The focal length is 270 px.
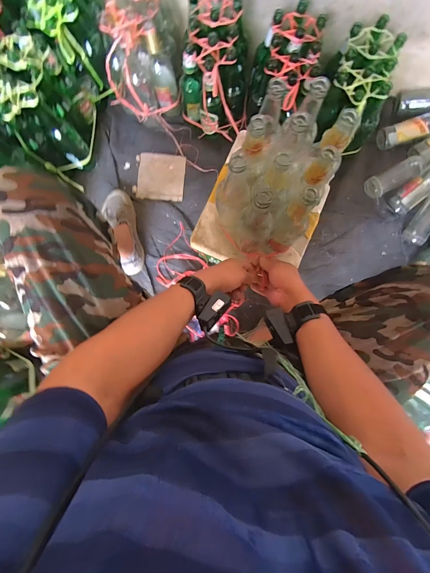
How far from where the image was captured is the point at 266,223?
0.483 metres

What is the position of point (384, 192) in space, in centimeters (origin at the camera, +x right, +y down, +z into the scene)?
(56.8, -31.6, 91.2)

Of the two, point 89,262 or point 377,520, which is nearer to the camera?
point 377,520

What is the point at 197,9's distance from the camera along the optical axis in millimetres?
707

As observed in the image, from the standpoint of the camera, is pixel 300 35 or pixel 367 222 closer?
pixel 300 35

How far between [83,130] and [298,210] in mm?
738

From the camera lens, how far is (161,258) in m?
0.879

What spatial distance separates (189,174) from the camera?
2.987ft

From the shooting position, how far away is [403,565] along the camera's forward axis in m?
0.156

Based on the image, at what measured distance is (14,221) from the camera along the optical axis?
0.340 m

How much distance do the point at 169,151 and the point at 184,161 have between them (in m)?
0.060

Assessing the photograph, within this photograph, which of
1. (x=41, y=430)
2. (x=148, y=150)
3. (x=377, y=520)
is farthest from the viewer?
(x=148, y=150)

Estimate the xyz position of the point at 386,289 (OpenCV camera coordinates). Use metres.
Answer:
(0.297, 0.004, 0.471)

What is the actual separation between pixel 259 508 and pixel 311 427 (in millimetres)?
90

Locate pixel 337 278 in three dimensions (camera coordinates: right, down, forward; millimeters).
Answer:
(408, -26, 907)

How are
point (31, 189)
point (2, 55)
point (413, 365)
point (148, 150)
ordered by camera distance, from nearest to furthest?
1. point (31, 189)
2. point (413, 365)
3. point (2, 55)
4. point (148, 150)

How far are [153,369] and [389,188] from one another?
3.151 feet

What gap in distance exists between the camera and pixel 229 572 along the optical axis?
0.476ft

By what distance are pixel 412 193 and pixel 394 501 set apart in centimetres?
94.2

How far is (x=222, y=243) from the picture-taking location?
66.2 cm

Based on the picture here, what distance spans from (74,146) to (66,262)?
60.5 cm

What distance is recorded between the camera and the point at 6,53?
0.655 metres

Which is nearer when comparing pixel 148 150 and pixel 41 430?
pixel 41 430
